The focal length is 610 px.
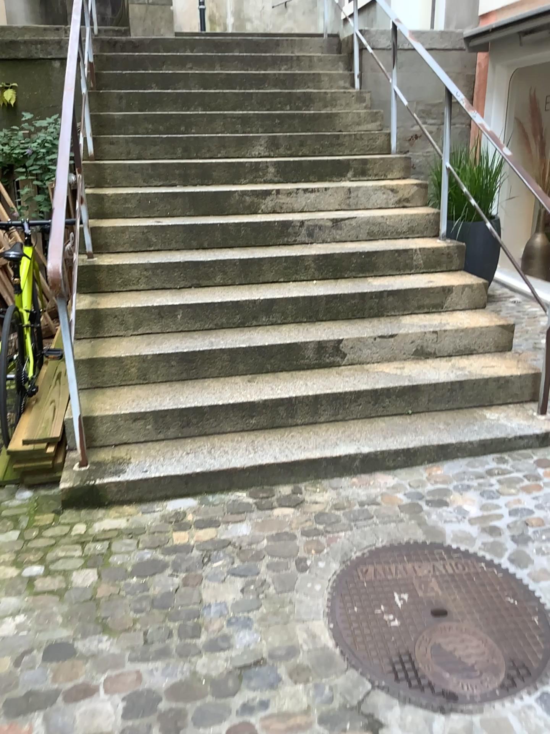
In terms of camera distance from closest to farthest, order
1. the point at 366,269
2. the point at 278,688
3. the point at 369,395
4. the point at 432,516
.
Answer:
the point at 278,688, the point at 432,516, the point at 369,395, the point at 366,269

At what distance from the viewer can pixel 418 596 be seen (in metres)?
2.07

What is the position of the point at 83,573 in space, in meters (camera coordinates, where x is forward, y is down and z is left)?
(2.19, 0.77, 0.68)

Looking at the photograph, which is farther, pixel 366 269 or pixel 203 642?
pixel 366 269

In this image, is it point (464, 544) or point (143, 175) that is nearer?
point (464, 544)

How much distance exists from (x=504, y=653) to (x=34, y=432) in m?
2.05

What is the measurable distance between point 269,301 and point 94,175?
1610 millimetres

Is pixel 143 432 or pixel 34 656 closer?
pixel 34 656

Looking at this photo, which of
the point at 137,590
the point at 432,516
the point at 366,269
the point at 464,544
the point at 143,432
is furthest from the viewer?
the point at 366,269

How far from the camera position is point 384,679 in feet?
5.82

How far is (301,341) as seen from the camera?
3.32 m

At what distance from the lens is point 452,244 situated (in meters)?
4.01

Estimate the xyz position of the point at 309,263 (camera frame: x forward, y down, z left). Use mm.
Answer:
(3752, -585, -219)

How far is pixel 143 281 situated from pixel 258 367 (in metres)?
0.90

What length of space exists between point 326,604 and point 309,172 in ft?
10.9

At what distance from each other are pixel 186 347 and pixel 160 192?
4.59 ft

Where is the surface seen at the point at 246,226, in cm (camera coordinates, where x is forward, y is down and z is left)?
(393, -85, 18)

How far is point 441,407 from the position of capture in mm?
3090

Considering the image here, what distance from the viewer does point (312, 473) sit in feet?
9.09

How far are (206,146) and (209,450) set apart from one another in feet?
8.95

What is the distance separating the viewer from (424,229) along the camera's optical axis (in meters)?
4.12

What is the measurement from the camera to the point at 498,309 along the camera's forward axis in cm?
356

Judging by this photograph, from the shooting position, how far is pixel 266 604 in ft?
6.70
